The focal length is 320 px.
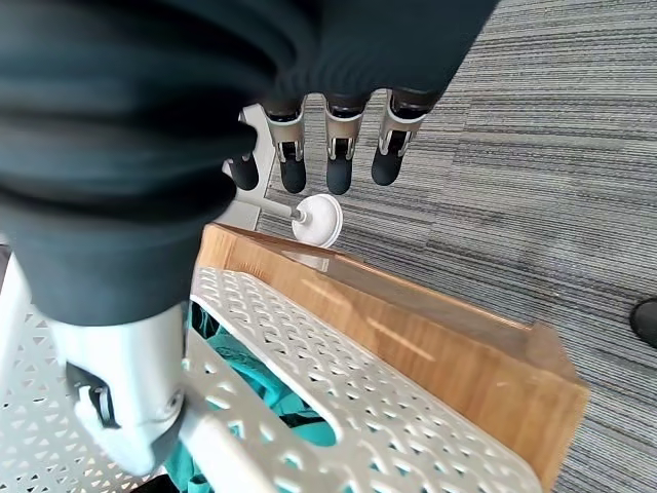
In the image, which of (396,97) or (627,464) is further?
(627,464)

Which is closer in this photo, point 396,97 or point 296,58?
point 296,58

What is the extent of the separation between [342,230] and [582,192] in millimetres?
418

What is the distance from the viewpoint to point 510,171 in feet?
1.826

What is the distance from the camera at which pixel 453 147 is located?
0.611 m

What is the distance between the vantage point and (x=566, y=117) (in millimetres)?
526

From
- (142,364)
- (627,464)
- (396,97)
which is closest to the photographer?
(142,364)

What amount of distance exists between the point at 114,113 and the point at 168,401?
0.184 ft

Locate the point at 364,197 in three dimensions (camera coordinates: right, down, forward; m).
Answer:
(0.113, -0.140, 0.700)

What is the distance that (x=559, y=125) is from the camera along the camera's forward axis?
52.8 centimetres

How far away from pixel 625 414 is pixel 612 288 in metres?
0.174

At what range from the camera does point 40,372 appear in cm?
18.3

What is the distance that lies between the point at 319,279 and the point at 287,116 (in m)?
0.103

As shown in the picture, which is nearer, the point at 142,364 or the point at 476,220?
the point at 142,364

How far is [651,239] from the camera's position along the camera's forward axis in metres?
0.450

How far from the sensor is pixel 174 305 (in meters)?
0.061

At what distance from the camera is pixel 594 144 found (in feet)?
1.646

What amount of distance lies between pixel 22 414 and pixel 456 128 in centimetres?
69.9

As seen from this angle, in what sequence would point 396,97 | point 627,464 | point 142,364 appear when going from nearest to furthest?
point 142,364 → point 396,97 → point 627,464

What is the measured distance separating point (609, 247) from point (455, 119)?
0.329 m

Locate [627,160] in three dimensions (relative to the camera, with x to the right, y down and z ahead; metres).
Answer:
(0.468, -0.151, 0.478)

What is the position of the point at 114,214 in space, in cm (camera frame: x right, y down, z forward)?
(-2.8, -0.7, 4.5)

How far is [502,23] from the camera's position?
591mm
